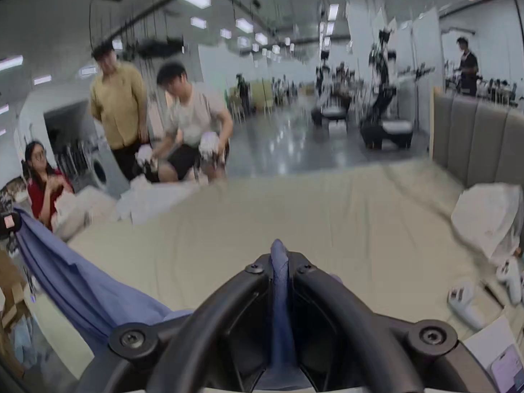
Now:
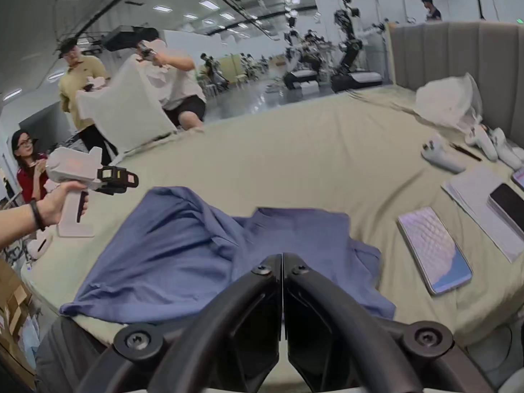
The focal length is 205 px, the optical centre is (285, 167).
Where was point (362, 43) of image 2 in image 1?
[395, 89]
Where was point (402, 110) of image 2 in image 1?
[437, 214]
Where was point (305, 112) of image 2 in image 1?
[331, 194]
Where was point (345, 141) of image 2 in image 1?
[370, 261]
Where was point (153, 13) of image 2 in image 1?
[189, 26]
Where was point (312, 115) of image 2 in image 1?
[339, 200]
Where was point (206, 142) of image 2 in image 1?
[220, 210]
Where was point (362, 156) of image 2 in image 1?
[385, 292]
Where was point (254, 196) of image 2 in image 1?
hidden
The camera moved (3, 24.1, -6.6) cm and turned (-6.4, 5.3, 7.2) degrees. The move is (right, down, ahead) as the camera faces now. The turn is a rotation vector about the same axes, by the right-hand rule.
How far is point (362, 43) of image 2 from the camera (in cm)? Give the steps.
Match in image 1: (395, 89)
Lens distortion: too large to triangulate
Depth ~ 228.1 cm
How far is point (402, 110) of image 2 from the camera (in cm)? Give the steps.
Match in image 1: (437, 214)
Lens distortion: too large to triangulate
Depth ~ 67.8 cm
